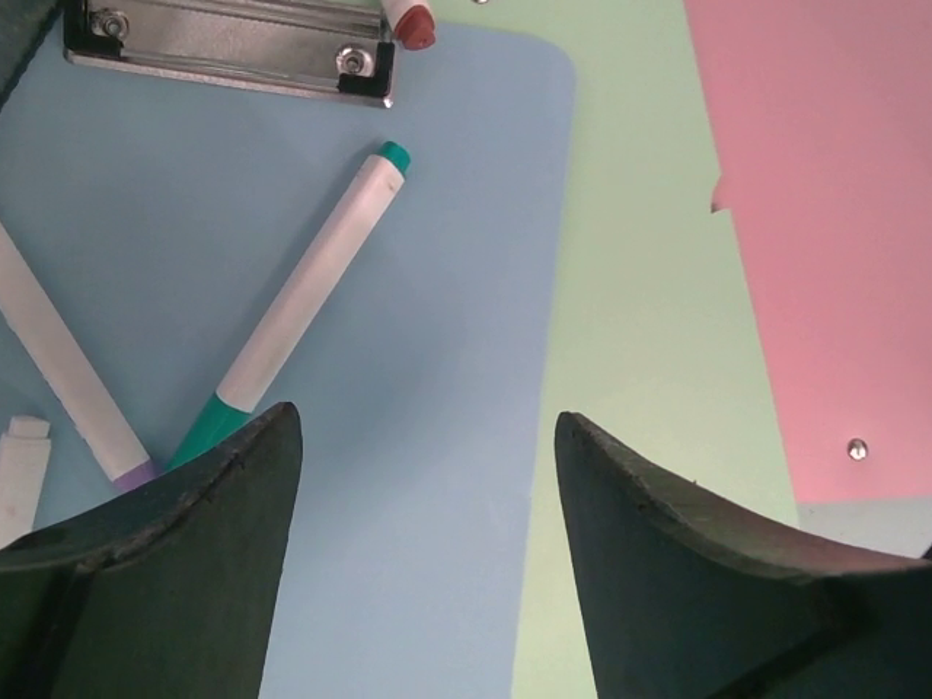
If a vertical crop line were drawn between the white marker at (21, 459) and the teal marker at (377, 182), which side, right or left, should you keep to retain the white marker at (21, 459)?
left
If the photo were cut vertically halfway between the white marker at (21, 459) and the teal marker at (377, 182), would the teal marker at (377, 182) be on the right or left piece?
right
